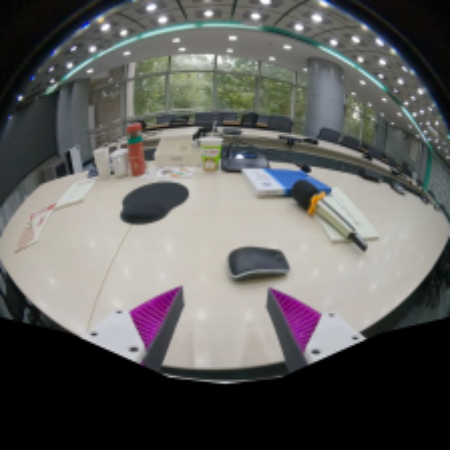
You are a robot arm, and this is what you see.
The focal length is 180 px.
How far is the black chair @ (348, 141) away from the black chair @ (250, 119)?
About 245.2 cm.
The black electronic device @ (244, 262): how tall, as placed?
About 2.7 cm.
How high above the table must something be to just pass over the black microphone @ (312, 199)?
About 6.7 cm.
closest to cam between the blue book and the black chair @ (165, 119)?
The blue book.
